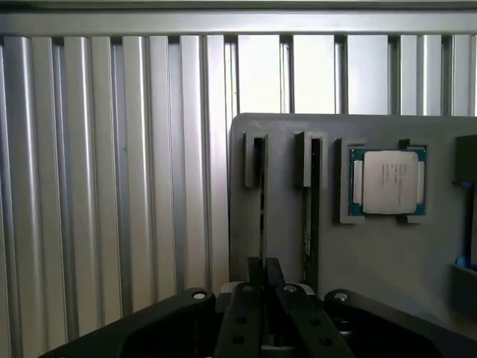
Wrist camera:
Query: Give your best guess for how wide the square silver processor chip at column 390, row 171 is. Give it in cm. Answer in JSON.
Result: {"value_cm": 3.8}
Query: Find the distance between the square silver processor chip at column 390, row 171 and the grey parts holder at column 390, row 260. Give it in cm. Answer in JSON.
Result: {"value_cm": 6.7}
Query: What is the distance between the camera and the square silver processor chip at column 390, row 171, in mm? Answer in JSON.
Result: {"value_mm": 193}
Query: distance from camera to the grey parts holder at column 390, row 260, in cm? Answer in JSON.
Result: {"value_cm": 21.0}
